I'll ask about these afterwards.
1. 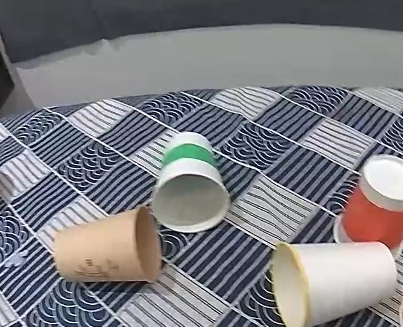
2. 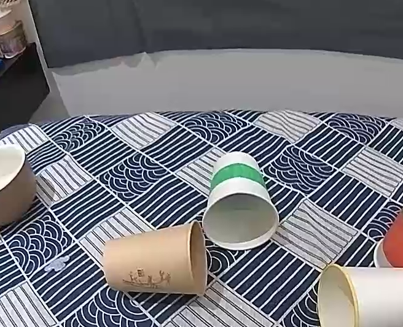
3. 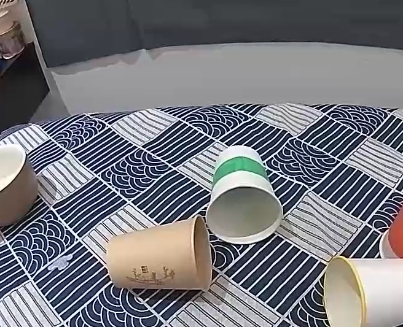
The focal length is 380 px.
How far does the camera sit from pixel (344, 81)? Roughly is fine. 75cm.
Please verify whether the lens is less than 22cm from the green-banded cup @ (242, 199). No.
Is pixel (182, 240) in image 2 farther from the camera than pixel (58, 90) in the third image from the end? No.
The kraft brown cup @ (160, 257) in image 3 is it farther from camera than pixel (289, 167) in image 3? No.
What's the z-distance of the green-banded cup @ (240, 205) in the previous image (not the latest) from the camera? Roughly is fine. 36cm.
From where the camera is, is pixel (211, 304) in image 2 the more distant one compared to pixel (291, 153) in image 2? No.
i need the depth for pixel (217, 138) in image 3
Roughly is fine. 51cm.
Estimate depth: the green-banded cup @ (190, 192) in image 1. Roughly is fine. 36cm.
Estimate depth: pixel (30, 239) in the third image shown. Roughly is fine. 41cm.
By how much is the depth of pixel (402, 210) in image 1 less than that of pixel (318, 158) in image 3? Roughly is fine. 18cm.
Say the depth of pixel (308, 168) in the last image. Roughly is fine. 45cm.
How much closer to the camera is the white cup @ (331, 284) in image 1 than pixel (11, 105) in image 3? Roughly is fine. 43cm.
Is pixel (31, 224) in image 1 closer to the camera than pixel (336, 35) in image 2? Yes.
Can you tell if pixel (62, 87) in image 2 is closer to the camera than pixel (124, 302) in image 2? No.
